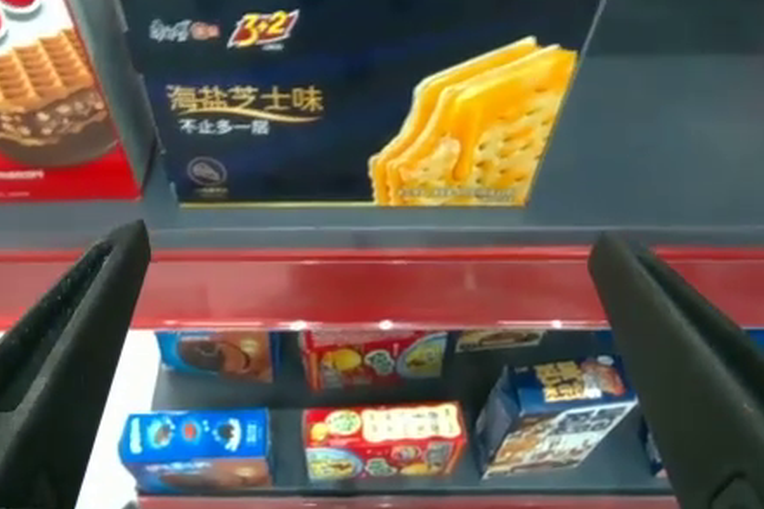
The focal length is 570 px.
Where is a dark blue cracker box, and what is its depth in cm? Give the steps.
Position in the image: (191, 451)
Opposite edges: (120, 453), (269, 448)
Size in pixels = sqrt((269 - 120)^2 + (453 - 448)^2) = 149 px
Actual size ≈ 11.9 cm
Depth = focal length * actual size / size in pixels = 570 * 11.9 / 149 = 45.5 cm
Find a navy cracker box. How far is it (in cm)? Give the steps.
Position in the image: (356, 80)
Opposite edges: (146, 83), (570, 83)
Size in pixels = 570 - 146 = 424 px
Actual size ≈ 12.6 cm
Depth = focal length * actual size / size in pixels = 570 * 12.6 / 424 = 16.9 cm
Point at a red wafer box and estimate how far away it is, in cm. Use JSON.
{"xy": [14, 116], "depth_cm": 18.8}
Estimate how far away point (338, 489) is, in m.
0.486
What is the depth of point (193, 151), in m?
0.191
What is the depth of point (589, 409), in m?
0.394
